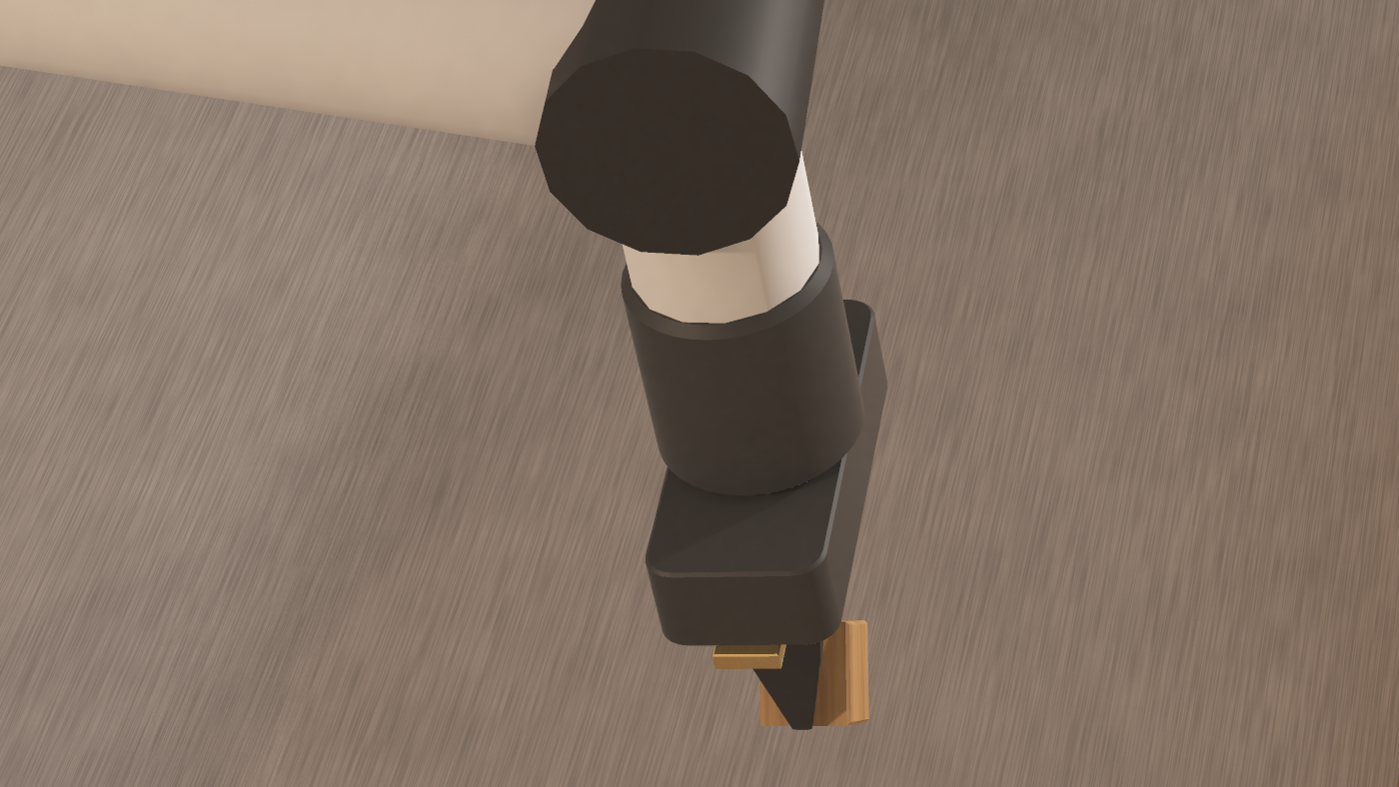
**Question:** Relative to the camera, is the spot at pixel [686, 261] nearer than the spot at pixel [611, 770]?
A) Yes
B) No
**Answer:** A

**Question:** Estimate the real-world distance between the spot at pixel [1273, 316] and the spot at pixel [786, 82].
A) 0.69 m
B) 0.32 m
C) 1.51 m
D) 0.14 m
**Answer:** A

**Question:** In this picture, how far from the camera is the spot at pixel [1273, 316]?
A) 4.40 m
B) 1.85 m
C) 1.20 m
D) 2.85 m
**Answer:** B

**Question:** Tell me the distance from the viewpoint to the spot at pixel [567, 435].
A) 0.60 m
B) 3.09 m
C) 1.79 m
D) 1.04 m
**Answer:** C

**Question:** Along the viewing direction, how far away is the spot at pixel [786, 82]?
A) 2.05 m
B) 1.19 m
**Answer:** B

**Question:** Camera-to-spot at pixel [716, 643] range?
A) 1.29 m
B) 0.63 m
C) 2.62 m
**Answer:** A

